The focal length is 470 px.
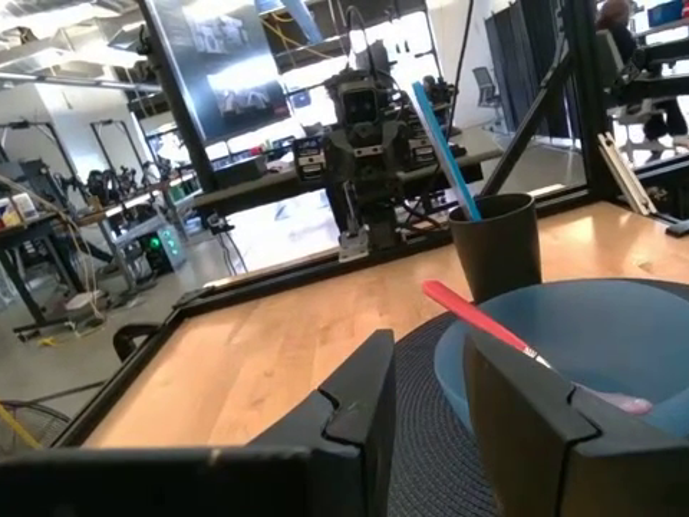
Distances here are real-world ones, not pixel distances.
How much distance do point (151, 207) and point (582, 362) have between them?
17.018 feet

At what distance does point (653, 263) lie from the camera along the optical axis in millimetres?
490

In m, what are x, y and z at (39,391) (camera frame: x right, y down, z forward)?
(-1.946, 0.853, 3.108)

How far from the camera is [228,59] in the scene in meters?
1.379

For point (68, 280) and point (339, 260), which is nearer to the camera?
point (339, 260)

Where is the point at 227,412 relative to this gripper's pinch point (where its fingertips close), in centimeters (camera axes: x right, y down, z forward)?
(-14.0, 14.1, 38.5)

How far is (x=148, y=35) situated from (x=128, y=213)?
158.86 inches

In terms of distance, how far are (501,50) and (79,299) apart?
4.771 m

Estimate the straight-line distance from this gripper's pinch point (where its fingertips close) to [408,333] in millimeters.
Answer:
417

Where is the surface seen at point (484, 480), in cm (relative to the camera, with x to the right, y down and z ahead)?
(9.3, 14.7, 29.9)

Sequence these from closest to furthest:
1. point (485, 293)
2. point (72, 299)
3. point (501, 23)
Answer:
point (485, 293)
point (72, 299)
point (501, 23)

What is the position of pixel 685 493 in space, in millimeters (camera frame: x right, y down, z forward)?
(29, 20, 36)

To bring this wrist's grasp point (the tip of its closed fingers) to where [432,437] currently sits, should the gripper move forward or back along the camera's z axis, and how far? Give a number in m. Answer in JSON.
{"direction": "forward", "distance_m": 0.246}

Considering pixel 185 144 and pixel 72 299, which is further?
pixel 72 299

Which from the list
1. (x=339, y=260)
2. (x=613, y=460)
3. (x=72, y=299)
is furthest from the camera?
(x=72, y=299)

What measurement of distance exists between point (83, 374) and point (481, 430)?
3.587 meters

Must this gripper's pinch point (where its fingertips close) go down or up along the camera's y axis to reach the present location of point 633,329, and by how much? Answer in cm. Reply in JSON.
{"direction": "down", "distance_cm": 3.2}

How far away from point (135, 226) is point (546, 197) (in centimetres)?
471.6

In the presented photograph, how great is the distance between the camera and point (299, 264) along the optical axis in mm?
866

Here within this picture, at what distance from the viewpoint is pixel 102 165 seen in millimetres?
5082

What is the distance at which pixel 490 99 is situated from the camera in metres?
5.043

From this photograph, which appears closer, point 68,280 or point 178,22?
point 178,22

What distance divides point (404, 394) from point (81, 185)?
16.209 ft

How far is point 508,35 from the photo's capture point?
15.513 feet

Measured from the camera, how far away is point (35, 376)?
3.381m

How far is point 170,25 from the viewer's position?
1168 millimetres

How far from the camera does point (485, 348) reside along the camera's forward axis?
9.1 cm
